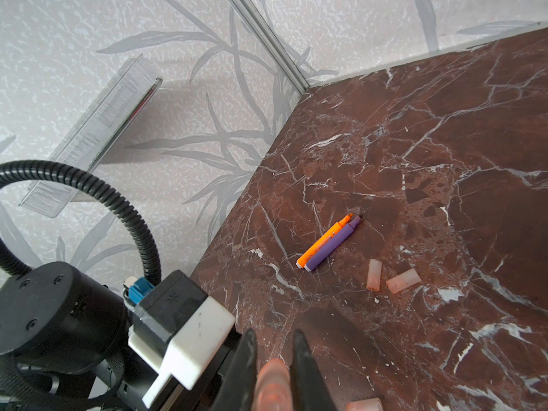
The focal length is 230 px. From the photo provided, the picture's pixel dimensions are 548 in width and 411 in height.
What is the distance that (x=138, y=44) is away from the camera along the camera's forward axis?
21.50 inches

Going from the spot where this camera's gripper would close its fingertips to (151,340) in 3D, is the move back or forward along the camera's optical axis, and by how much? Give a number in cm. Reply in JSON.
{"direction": "forward", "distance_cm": 2.6}

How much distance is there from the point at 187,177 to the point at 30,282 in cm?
53.5

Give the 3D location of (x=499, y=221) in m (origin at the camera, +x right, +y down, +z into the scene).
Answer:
(0.244, 0.016, 0.254)

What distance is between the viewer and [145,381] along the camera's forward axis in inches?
6.73

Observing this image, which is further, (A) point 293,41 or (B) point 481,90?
(A) point 293,41

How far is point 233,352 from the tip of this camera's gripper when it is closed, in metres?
0.106

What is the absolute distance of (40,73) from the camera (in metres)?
0.473

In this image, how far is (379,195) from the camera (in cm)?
37.2

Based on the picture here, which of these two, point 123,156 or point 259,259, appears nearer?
point 259,259

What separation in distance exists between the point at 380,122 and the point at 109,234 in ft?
2.274

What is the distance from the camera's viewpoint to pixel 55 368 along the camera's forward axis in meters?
0.152

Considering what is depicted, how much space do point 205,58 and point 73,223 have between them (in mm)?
520

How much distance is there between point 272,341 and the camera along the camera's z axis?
37.5cm

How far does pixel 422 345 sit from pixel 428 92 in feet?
1.227

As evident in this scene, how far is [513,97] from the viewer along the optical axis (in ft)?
1.008

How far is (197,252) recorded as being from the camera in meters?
0.735

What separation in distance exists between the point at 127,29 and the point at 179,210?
0.426 meters

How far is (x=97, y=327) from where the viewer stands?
6.38 inches

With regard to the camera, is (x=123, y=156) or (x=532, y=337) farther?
(x=123, y=156)

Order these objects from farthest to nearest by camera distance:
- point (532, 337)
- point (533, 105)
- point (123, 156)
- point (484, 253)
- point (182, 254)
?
point (182, 254), point (123, 156), point (533, 105), point (484, 253), point (532, 337)

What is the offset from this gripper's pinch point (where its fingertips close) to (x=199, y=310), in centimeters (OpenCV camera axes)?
(-3.8, 0.2, 3.0)

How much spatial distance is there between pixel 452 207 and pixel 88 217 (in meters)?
0.743

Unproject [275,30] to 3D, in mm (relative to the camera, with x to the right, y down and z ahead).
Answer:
(3, -465, 661)

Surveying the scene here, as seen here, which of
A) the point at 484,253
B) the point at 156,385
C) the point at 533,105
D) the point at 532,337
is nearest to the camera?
the point at 156,385

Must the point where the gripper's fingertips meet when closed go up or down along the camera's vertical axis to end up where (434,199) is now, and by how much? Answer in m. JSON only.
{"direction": "up", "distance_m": 0.058}

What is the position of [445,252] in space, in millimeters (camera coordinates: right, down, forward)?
(201, 52, 274)
